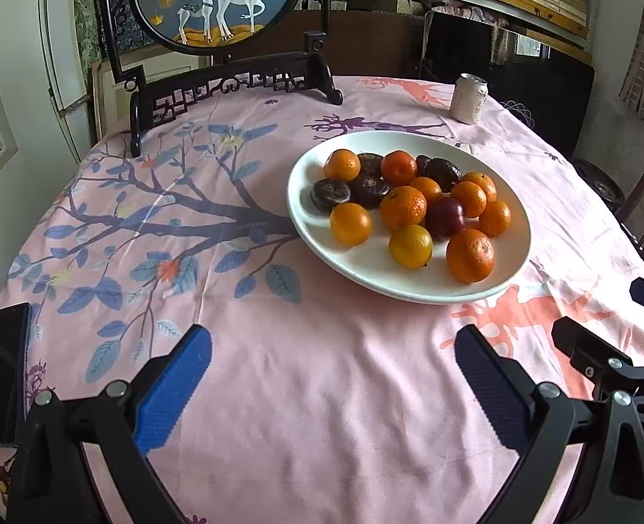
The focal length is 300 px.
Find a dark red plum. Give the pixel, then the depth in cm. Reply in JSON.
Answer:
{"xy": [446, 217], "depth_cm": 25.2}

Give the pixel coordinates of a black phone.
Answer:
(6, 346)

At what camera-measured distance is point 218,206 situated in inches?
12.26

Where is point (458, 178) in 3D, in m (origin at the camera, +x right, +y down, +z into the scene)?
(0.142, -0.085, 0.282)

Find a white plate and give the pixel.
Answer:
[357, 266]

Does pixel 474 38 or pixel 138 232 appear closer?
pixel 138 232

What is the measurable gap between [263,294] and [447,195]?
0.205 m

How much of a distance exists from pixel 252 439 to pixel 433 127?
19.44 inches

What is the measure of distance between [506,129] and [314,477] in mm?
621

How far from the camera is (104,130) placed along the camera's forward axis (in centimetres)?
106.8

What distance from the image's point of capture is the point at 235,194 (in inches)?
12.77

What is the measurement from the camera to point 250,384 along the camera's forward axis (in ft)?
0.637

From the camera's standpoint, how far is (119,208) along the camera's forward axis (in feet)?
1.039

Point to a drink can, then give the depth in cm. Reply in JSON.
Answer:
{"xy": [469, 97], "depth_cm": 43.8}

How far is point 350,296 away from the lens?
0.240 metres

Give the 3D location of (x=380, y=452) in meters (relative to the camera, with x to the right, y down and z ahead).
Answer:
(0.036, 0.124, 0.164)

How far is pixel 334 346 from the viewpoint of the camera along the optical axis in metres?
0.214

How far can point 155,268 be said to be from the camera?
25.7 cm

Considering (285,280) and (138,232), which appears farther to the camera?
(138,232)

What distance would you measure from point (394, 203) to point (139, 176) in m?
0.348

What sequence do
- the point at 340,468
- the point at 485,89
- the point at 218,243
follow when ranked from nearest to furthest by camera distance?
the point at 340,468
the point at 218,243
the point at 485,89
